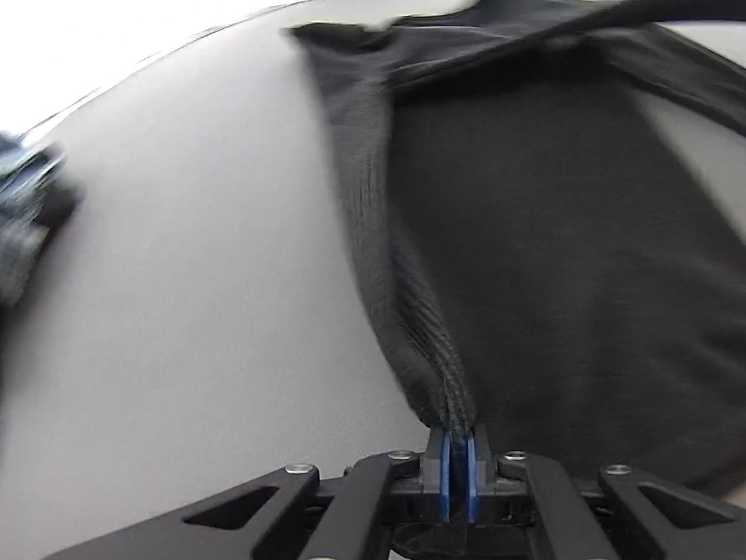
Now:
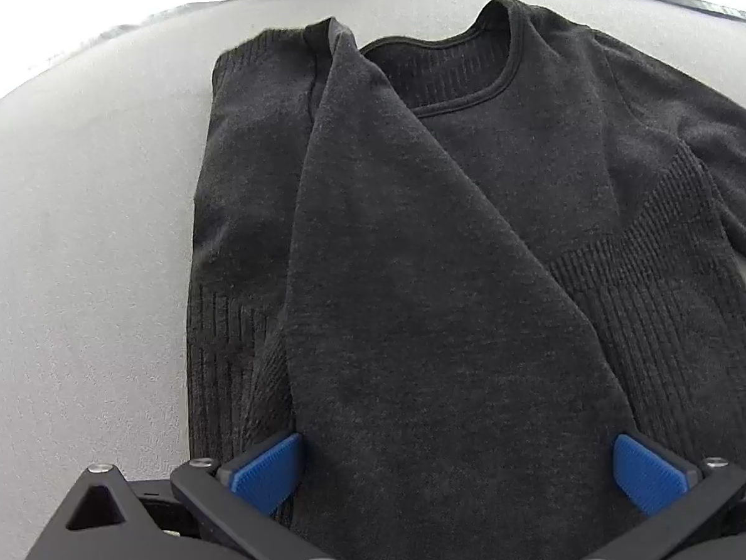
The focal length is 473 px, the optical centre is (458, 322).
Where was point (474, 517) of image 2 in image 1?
[509, 183]
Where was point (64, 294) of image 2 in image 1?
[249, 160]
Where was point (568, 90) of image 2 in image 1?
[531, 26]
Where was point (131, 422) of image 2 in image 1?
[319, 196]
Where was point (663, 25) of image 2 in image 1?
out of view
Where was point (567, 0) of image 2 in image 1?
out of view
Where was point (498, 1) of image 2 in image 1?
out of view
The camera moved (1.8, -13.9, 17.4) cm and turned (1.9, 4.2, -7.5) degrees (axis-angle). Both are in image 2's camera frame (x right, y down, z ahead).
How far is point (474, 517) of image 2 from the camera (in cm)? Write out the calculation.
In image 1: (509, 183)
Lens distortion: too large to triangulate
Depth by eye ≈ 13.7 cm
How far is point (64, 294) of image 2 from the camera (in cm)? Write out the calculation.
In image 1: (249, 160)
Lens distortion: too large to triangulate
Depth by eye ≈ 18.3 cm
